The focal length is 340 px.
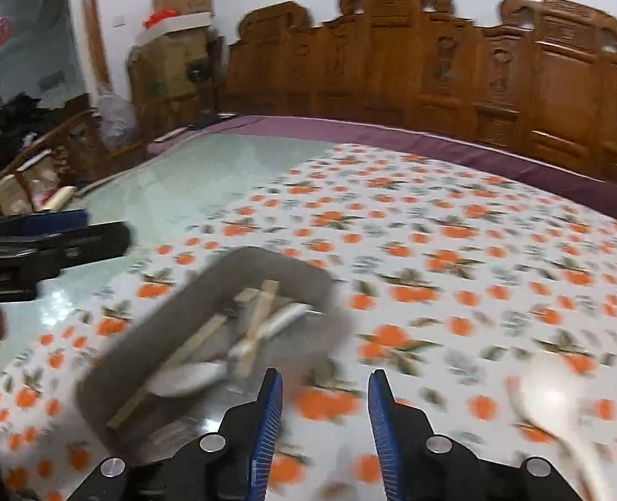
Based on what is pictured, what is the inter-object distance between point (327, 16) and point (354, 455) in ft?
5.559

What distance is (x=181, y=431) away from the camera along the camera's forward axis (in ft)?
0.703

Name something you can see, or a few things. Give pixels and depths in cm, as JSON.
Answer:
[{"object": "cloth", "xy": [491, 236], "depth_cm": 38.0}, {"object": "tray", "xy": [284, 266], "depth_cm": 29.9}]

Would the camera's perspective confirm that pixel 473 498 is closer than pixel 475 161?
Yes

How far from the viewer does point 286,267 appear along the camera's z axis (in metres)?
0.299

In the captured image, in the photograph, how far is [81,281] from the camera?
0.417 metres

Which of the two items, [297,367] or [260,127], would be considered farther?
[260,127]

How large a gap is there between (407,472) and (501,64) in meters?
1.314

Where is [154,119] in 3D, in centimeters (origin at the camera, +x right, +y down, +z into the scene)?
(-86.2, -76.0, 165.5)

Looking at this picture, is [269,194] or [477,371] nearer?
[477,371]

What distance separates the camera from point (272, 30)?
1518mm

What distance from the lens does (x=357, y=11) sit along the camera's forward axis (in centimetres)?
120.1

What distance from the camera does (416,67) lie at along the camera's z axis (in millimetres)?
1139

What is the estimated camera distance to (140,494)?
58mm

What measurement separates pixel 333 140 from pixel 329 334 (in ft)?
3.199

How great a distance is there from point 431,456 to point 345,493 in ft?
0.474

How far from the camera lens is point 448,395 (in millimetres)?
217

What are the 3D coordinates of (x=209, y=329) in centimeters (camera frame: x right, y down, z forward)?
(-9.3, 7.2, 29.9)
